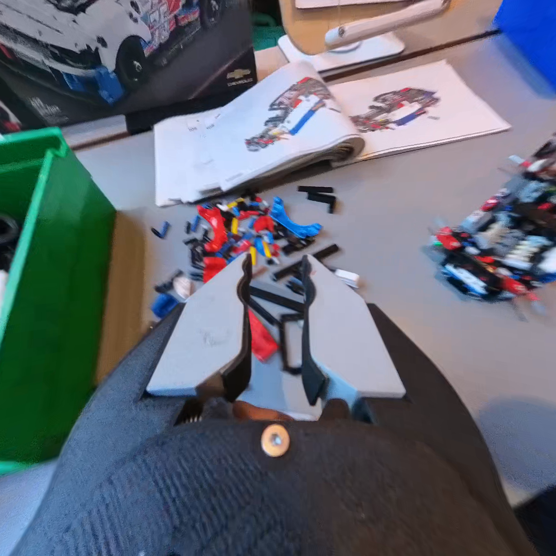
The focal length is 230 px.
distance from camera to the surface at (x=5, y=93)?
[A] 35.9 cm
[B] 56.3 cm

A

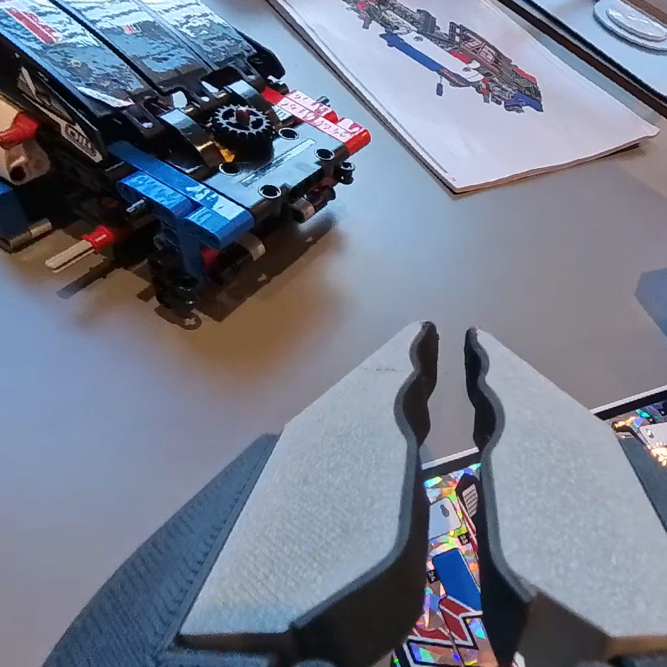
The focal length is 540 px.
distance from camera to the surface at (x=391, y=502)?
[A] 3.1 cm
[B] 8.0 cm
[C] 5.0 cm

B

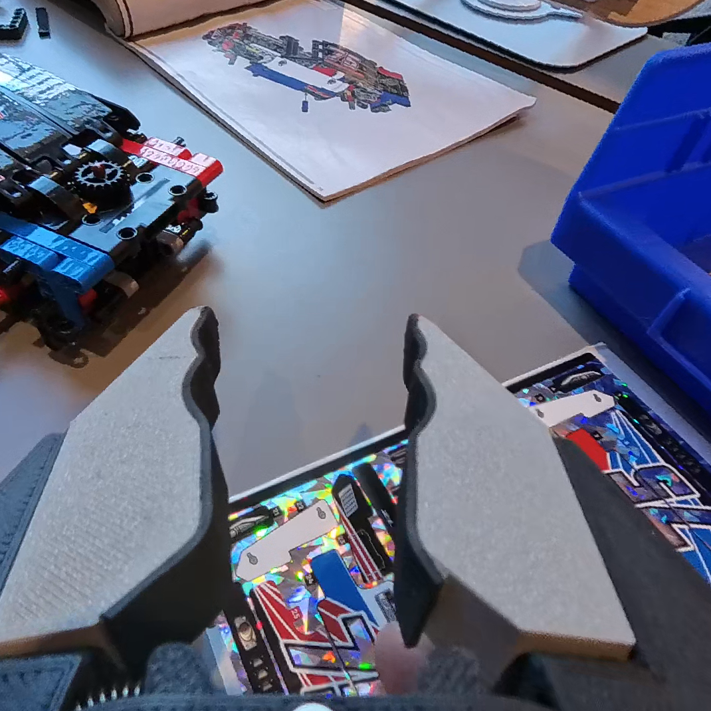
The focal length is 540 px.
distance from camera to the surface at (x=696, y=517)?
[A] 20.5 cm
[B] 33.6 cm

A

